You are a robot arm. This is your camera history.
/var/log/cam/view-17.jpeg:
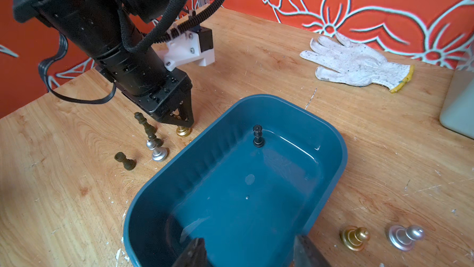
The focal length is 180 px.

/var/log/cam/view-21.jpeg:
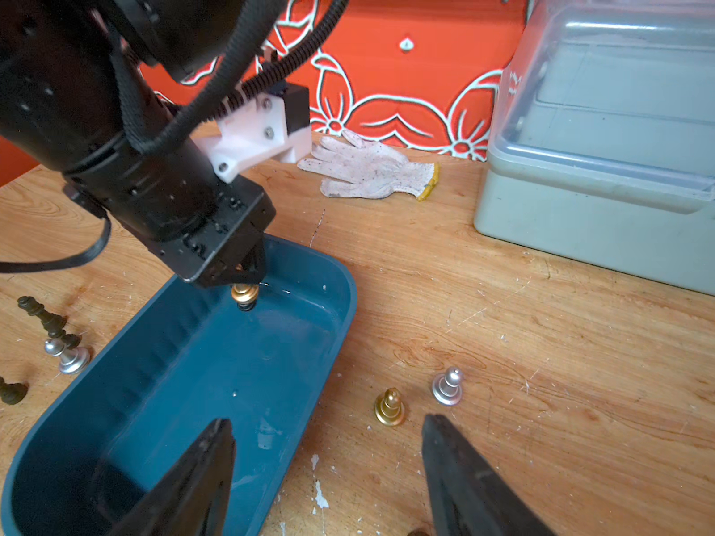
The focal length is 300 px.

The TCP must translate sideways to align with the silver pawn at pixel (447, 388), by 3.9 inches right.
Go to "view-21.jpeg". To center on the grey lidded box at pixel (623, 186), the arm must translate right.
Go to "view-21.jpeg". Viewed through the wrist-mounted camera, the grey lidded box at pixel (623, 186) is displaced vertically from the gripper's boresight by 1.1 inches up.
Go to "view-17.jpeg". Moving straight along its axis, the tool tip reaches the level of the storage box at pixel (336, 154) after 5.2 inches.
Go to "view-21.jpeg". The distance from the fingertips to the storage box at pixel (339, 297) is 7.7 inches.
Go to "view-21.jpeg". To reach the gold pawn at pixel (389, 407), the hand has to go right.
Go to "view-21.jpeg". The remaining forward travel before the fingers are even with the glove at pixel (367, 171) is 16.3 inches.
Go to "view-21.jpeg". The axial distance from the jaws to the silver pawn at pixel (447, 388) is 4.7 inches.
